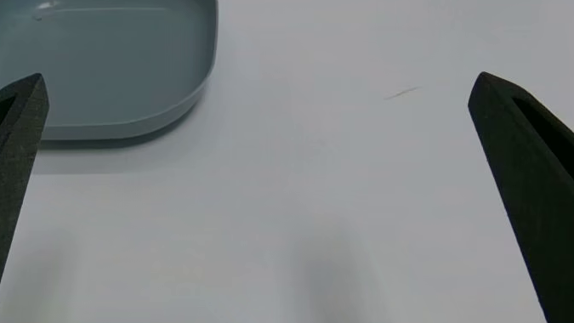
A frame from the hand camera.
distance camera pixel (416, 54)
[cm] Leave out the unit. 30.1
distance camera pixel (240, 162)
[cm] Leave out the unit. 24.3
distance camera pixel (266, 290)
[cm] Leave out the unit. 20.4
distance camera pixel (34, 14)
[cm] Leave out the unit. 29.6
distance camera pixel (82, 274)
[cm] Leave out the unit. 20.1
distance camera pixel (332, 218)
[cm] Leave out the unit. 22.7
